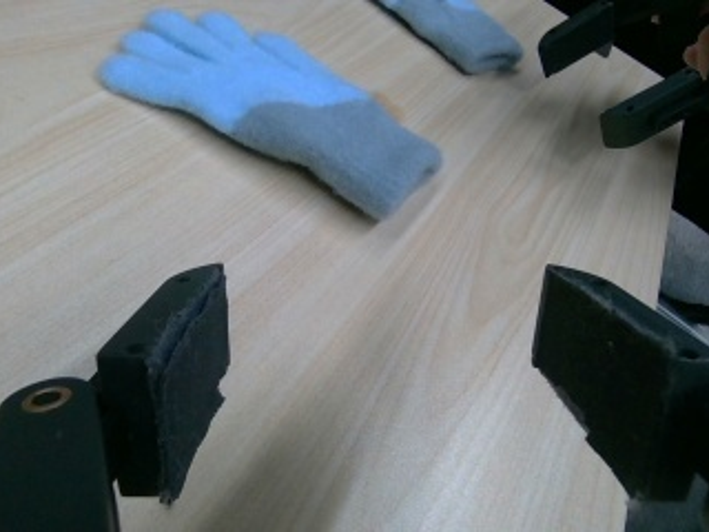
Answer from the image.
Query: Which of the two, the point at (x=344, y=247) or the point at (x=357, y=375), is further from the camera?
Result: Of the pair the point at (x=344, y=247) and the point at (x=357, y=375), the one farther out is the point at (x=344, y=247).
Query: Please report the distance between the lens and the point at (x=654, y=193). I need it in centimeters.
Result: The camera sees the point at (x=654, y=193) at a depth of 27.5 centimeters.
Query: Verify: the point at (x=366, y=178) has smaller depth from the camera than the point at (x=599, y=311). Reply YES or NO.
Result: NO.
